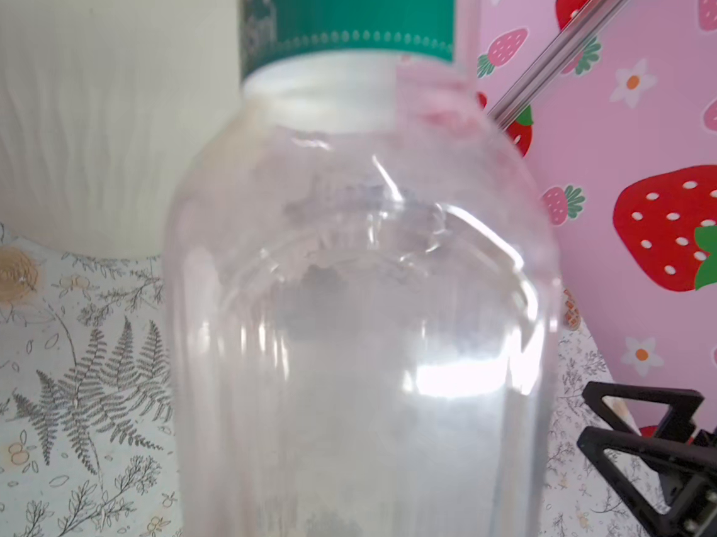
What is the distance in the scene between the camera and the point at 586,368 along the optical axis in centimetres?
63.3

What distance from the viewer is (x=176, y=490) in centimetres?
29.2

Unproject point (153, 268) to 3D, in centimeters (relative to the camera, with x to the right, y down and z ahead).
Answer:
(-17.7, 0.2, 36.7)

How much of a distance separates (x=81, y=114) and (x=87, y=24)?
0.171ft

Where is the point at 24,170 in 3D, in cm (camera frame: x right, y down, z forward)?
(-20.1, -5.4, 26.4)

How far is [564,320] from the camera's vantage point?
2.111 feet

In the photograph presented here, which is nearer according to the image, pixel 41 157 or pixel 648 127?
pixel 41 157

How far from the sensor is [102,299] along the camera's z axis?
1.095 ft

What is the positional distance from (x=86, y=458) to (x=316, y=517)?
28.9 cm

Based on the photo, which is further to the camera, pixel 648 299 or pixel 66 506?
pixel 648 299

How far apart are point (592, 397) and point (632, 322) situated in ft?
1.432

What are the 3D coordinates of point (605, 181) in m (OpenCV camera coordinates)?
(0.413, -0.131, 0.727)

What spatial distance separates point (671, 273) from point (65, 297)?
2.555ft

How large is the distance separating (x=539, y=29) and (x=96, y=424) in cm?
79.8

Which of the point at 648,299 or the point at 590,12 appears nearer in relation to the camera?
the point at 648,299

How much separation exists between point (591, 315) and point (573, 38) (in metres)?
0.435

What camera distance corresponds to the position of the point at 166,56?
212mm

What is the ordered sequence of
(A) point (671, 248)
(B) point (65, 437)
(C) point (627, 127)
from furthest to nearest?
(C) point (627, 127) → (A) point (671, 248) → (B) point (65, 437)

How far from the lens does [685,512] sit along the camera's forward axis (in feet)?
0.747

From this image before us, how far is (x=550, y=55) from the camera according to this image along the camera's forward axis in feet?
2.544

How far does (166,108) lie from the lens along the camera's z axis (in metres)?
0.238

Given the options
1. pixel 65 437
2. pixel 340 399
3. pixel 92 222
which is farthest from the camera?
pixel 92 222

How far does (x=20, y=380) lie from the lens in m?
0.281
